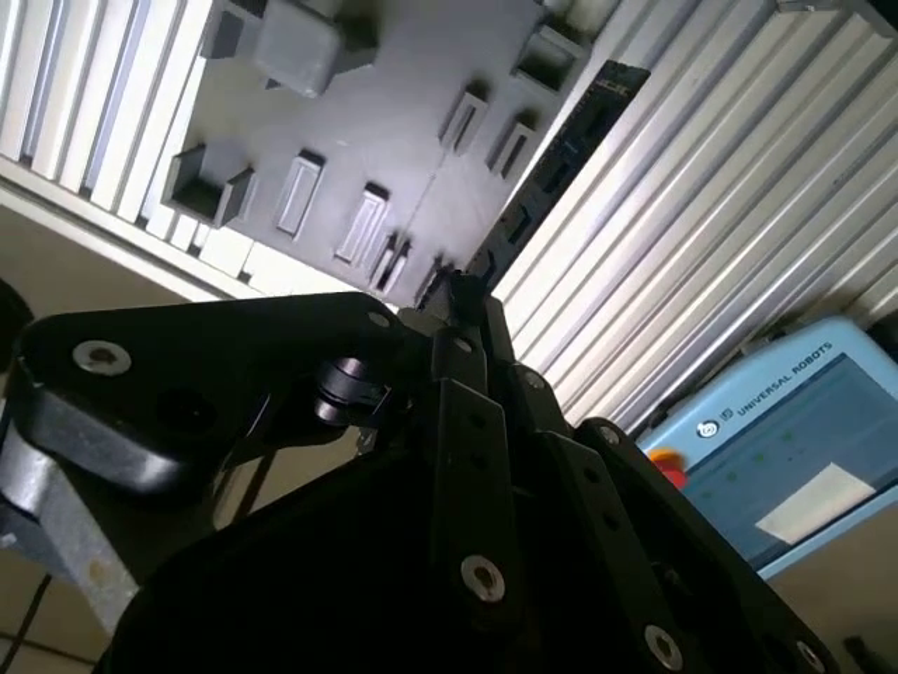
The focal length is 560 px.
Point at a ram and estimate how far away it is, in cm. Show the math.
Location: (563, 155)
Edges: (478, 274), (629, 66)
Apparent size = √((629 - 478)² + (274 - 66)²) = 257 px
Actual size ≈ 6.6 cm
Distance = focal length · actual size / apparent size = 560 · 6.6 / 257 = 14.4 cm
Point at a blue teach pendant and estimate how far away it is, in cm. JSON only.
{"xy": [785, 450], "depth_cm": 44.0}
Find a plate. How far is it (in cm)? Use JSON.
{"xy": [379, 97], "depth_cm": 34.6}
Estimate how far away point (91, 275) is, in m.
0.42
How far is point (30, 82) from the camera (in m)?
0.35
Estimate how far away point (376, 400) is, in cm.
10.9
